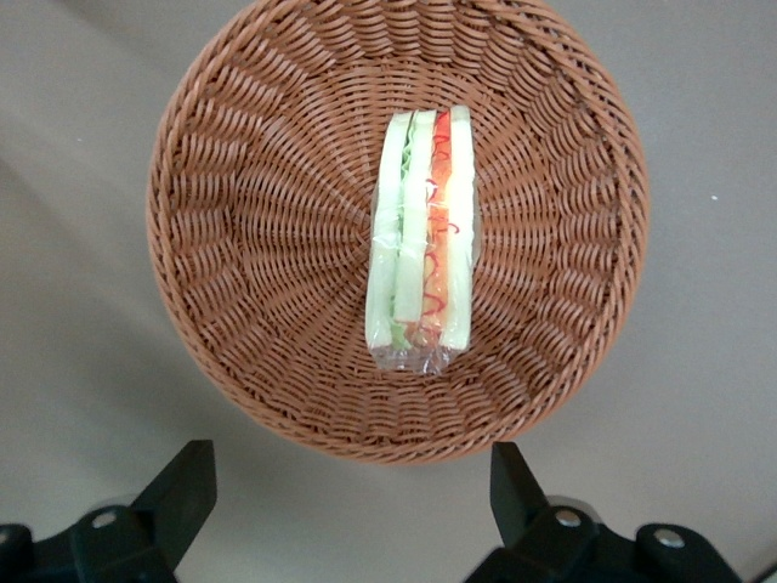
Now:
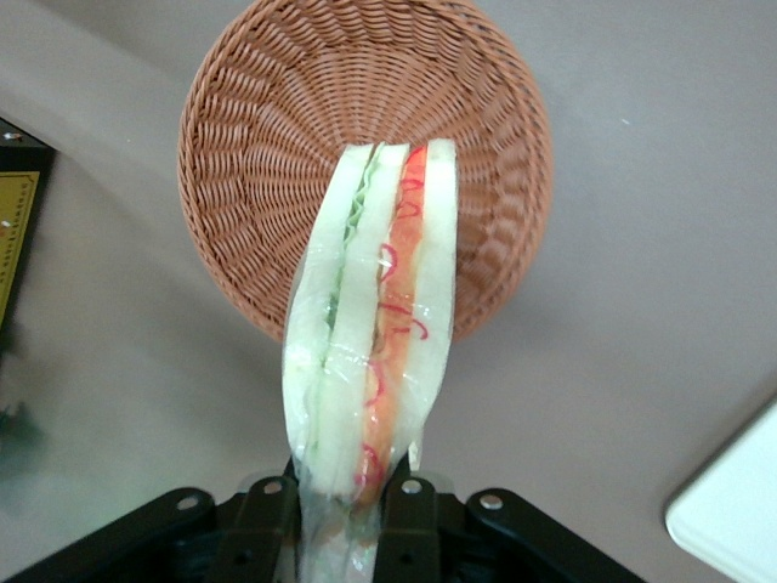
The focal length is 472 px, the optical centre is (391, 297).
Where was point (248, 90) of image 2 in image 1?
[254, 98]
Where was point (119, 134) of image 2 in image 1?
[67, 130]
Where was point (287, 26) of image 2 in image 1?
[320, 23]
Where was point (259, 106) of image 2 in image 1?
[265, 120]
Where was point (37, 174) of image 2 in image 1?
out of view
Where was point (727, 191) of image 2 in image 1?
out of view
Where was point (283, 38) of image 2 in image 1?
[312, 38]
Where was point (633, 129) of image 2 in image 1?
[722, 206]
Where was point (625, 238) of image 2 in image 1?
[694, 331]
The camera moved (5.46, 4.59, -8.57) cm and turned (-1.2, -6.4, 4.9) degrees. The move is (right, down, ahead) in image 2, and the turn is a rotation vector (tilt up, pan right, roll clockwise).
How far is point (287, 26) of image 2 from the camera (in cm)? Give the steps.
In image 1: (320, 23)
Lens distortion: small
Corrected for the turn = (320, 23) rotated by (1.2, 6.4, -4.9) degrees = (349, 18)
Shift in x = 349 - 287 = 62 px
Pixels from centre = 349 - 391 = -42 px
Depth = (focal length * move right - pixels from centre * move ahead) / shift = (472 * 5.46 - (-42) * (-8.57)) / 62 = (2577.12 - 359.94) / 62 = 2217.18 / 62 = 35.8 cm
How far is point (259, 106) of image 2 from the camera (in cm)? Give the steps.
In image 1: (265, 120)
Lens distortion: small
Corrected for the turn = (265, 120) rotated by (1.2, 6.4, -4.9) degrees = (305, 122)
Shift in x = 305 - 259 = 46 px
Pixels from centre = 305 - 391 = -86 px
Depth = (focal length * move right - pixels from centre * move ahead) / shift = (472 * 5.46 - (-86) * (-8.57)) / 46 = (2577.12 - 737.02) / 46 = 1840.1 / 46 = 40.0 cm
